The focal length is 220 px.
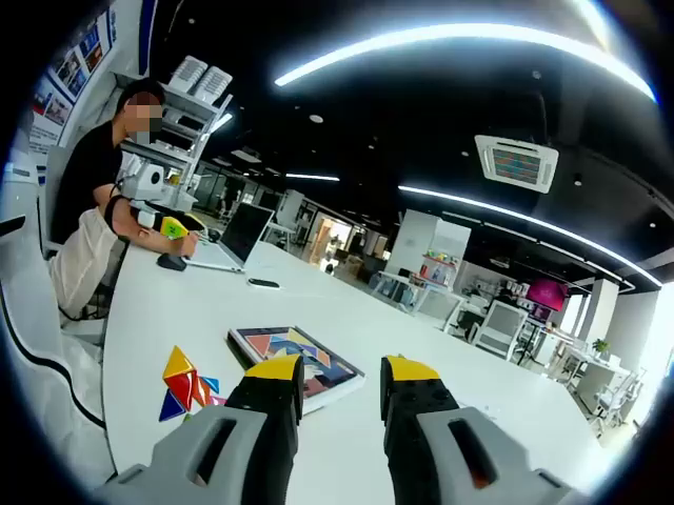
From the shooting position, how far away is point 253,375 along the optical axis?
3.20 inches

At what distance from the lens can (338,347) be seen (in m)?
0.50

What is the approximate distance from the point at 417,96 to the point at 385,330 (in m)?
2.35

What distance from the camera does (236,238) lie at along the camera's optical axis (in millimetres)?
879

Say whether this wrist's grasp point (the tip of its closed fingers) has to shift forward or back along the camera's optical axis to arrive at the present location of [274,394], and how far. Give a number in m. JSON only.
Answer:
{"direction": "back", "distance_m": 0.057}

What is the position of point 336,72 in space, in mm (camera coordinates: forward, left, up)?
(1884, 50, 2061)

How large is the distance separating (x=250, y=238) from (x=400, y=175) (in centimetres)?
362.2

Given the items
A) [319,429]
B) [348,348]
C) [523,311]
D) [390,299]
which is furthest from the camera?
[390,299]

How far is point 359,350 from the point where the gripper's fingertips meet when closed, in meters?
0.43

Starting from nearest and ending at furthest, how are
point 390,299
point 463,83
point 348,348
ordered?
point 348,348, point 463,83, point 390,299

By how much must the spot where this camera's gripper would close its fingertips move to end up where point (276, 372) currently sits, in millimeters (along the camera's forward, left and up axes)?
(-44, 39, 4)

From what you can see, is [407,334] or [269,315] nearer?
[269,315]

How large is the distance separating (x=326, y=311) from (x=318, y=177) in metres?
4.56

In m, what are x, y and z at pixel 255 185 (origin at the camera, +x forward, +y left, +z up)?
(5.033, 2.116, 1.701)

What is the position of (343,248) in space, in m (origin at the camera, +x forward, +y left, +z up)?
(5.137, -0.068, 0.127)

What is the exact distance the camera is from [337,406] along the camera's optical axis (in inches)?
11.30

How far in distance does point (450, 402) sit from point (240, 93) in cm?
416.4

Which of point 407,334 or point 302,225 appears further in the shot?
point 302,225

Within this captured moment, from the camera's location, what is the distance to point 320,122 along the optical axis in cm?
309.1

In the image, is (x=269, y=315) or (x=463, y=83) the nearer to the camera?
(x=269, y=315)

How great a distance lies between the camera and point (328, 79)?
2048 mm

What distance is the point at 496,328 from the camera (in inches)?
69.54

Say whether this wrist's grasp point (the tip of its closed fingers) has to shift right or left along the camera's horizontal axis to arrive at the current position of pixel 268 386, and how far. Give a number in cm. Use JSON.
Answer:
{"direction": "left", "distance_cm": 4.1}

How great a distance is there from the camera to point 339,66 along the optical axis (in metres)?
1.78

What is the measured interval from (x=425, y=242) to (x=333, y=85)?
12.110ft

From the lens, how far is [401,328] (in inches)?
31.84

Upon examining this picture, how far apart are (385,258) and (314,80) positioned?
3.99 meters
